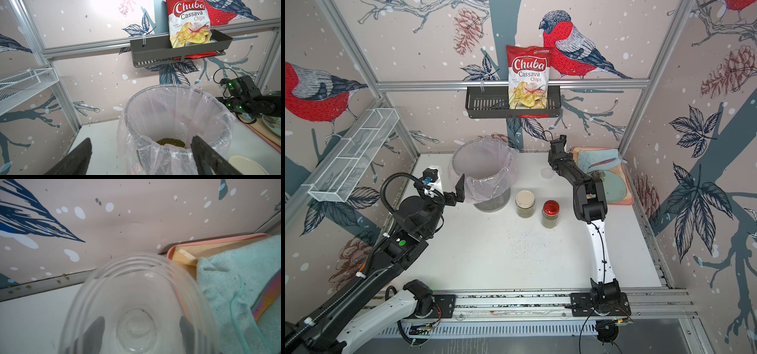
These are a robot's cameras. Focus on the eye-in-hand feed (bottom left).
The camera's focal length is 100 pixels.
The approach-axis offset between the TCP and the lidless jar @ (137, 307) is 4.9 cm.
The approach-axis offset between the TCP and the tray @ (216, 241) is 14.5 cm.
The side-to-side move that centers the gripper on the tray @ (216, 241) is 15.8 cm right.
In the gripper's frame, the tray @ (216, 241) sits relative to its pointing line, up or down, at 3.7 cm up.
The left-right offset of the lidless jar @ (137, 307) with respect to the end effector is 0.7 cm left.
